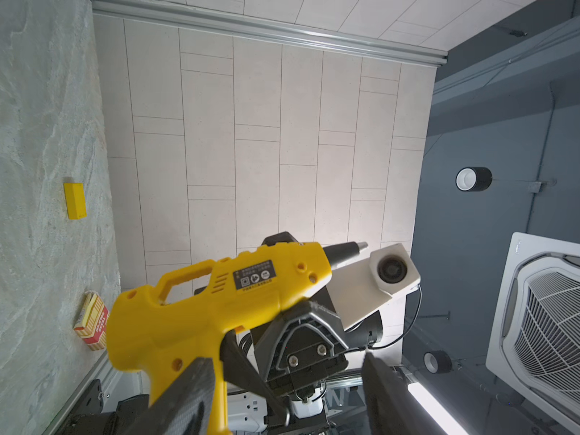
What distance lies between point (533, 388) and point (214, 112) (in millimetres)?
2091

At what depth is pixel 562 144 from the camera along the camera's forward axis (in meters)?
1.708

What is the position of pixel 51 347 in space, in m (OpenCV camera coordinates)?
(-0.368, 0.188, 0.366)

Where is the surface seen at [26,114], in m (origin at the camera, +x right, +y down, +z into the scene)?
(-0.360, -0.132, 0.338)

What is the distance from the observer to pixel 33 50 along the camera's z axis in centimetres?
35.5

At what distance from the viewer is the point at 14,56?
1.064 ft

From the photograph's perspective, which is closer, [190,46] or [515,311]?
[190,46]

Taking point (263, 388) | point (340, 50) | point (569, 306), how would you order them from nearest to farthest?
point (263, 388) < point (340, 50) < point (569, 306)

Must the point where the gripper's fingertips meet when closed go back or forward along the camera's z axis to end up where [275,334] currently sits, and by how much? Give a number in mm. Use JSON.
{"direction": "forward", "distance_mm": 73}

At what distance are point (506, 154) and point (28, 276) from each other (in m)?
2.727

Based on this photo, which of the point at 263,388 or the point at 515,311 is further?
the point at 515,311

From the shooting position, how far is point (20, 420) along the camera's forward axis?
307mm

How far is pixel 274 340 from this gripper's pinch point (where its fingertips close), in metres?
0.078

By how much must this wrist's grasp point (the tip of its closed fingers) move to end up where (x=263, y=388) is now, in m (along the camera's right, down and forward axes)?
(-0.018, 0.052, 0.065)

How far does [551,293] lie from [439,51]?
4.922ft

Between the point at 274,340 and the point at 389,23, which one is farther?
the point at 389,23

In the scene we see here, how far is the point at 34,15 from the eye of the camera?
1.185ft

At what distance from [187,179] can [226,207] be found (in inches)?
4.63

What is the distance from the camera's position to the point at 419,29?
25.13 inches

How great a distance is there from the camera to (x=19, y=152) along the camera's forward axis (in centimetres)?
32.5

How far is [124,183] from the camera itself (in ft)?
1.990

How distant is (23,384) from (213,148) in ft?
1.710

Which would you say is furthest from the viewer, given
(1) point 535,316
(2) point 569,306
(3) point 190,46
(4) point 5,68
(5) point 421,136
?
(1) point 535,316

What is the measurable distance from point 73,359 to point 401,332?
35.30 inches

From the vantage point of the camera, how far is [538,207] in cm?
182.0

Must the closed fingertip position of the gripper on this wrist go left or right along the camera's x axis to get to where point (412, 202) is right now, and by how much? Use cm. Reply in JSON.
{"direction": "right", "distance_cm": 39.9}

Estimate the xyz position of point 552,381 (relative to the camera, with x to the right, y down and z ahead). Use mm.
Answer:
(1415, 823, 1272)
